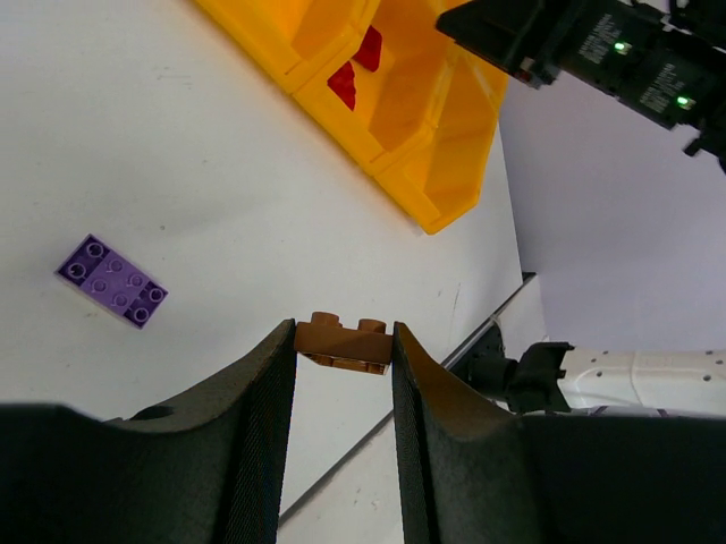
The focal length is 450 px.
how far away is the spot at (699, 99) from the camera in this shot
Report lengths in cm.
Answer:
approximately 30.1cm
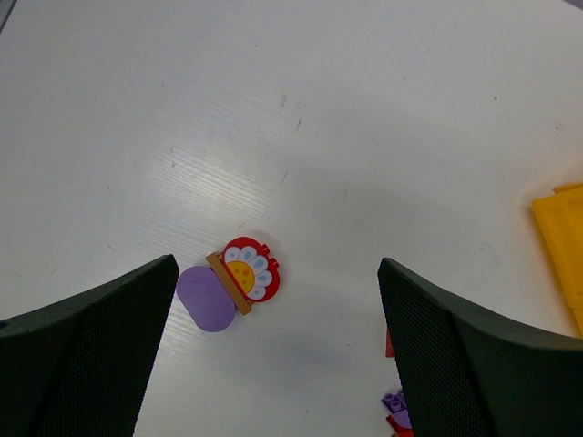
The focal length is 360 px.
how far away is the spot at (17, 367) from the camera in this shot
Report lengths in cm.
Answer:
approximately 6.5cm
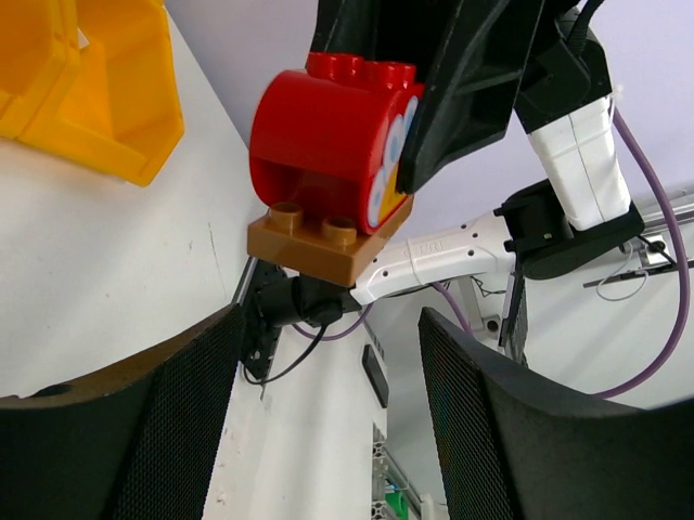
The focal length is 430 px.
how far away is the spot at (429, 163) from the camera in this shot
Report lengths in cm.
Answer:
approximately 12.8cm
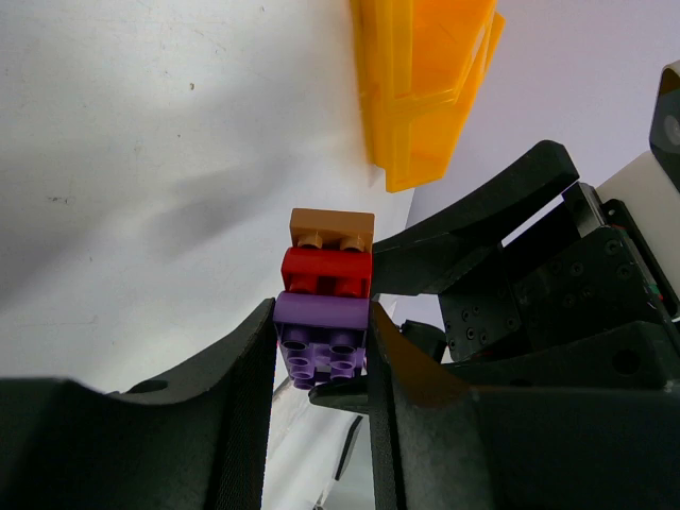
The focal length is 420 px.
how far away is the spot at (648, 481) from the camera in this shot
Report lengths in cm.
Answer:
approximately 2.9cm
